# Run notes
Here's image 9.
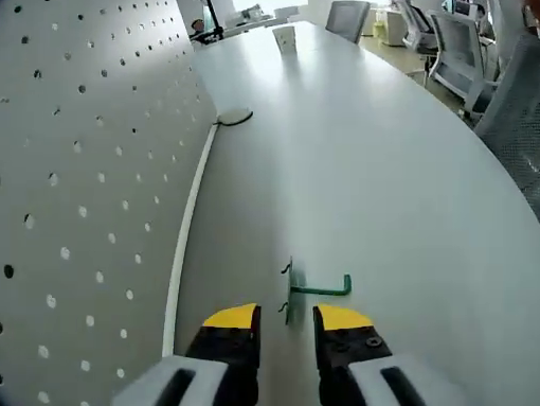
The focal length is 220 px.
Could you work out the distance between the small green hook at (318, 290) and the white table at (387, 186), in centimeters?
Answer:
11.0
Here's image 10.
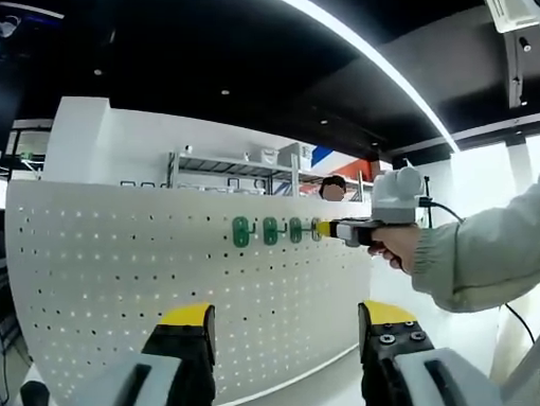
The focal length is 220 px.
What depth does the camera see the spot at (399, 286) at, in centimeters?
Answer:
88.1
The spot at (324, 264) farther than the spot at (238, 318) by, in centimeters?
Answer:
10.6
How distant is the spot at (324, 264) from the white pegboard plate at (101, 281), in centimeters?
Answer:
37.7
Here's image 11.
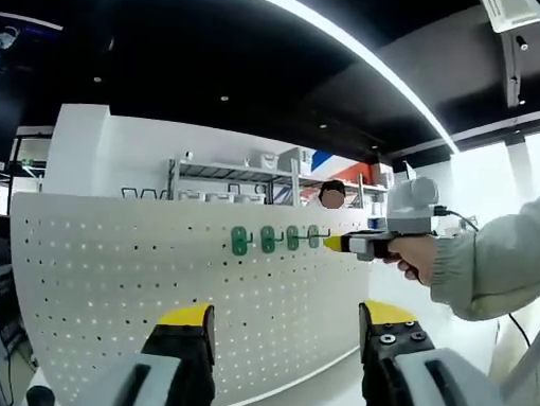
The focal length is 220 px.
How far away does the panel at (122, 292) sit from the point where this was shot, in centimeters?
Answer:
23.1
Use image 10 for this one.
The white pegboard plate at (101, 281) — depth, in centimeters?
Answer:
20.8
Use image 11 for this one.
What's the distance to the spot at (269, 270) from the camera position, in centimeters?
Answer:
35.6
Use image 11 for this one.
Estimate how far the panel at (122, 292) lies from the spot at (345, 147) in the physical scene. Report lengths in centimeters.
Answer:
457.3
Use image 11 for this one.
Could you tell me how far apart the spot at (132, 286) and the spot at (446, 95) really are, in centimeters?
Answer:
413.3
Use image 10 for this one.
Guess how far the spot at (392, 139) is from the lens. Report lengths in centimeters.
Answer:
415.8
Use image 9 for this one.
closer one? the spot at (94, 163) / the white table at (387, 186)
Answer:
spot at (94, 163)
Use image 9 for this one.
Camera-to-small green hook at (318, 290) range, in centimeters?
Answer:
13.3
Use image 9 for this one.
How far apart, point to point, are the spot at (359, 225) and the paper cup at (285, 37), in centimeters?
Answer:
61.8
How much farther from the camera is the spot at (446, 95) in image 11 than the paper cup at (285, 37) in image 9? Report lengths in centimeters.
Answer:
191.9
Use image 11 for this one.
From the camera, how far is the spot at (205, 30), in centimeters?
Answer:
165.5
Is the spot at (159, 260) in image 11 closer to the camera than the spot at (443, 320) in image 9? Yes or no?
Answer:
No.
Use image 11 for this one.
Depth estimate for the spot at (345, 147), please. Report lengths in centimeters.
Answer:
427.9
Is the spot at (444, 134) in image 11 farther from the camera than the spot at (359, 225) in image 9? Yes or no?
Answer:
Yes.
